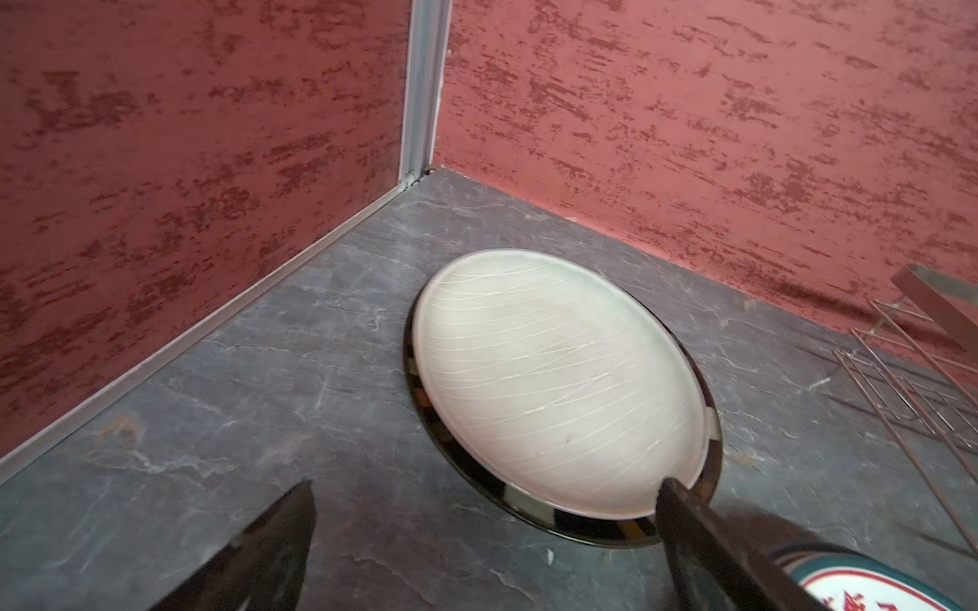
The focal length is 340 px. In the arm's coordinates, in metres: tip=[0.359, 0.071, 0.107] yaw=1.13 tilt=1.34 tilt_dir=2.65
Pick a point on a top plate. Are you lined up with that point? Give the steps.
Top plate: pixel (558, 378)
Going straight down, the gripper lands at: (430, 596)
Error right in the image: about 0.073 m
Error up in the image: about 0.111 m
Image right, in the arm's axes = (cos(yaw), sin(yaw)) = (cos(1.13), sin(1.13)) = (0.427, 0.904)
Image up, in the arm's axes = (-sin(yaw), cos(yaw)) = (-0.904, 0.427)
Move = error right * image right + error up * image up = 0.073 * (0.427, 0.904) + 0.111 * (-0.904, 0.427) = (-0.069, 0.113) m
Target = tip + move = (0.359, 0.071) + (-0.069, 0.113) = (0.290, 0.184) m
Length of the move = sqrt((-0.069)^2 + 0.113^2) = 0.132 m
Lined up (within 0.02 m)? 0.132 >= 0.02, so no
